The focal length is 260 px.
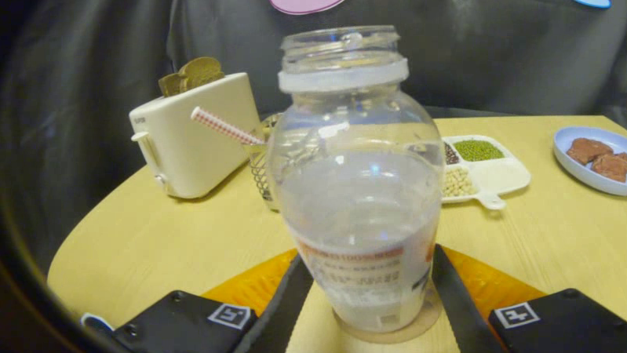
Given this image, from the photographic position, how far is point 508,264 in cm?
15.7

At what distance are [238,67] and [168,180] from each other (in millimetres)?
515

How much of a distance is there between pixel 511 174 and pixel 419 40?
0.431 metres

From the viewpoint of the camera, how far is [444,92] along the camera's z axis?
0.533 metres

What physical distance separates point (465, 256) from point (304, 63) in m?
0.130

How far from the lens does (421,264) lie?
0.308 ft

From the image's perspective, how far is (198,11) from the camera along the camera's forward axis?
0.608 meters

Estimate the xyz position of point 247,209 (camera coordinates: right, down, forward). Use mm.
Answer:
(-90, 50, 336)

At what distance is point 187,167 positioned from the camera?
0.333 metres

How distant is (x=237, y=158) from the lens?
0.421 metres

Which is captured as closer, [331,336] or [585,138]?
[331,336]

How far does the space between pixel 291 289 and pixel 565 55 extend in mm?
745

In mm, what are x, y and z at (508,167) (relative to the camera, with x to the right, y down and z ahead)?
(246, -8, 261)

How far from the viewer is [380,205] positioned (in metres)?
0.075

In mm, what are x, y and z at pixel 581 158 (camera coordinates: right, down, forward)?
(366, -17, 211)

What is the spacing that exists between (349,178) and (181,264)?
0.901 ft

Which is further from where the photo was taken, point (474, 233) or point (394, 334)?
point (474, 233)

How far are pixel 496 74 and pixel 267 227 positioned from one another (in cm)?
60.7

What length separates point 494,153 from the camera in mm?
296

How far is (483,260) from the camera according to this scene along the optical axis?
173mm

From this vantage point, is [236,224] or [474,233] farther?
[236,224]

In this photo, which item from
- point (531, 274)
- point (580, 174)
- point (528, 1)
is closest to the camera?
point (531, 274)

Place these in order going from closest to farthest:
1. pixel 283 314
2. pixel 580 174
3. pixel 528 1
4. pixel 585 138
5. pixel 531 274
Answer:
pixel 283 314
pixel 531 274
pixel 580 174
pixel 585 138
pixel 528 1
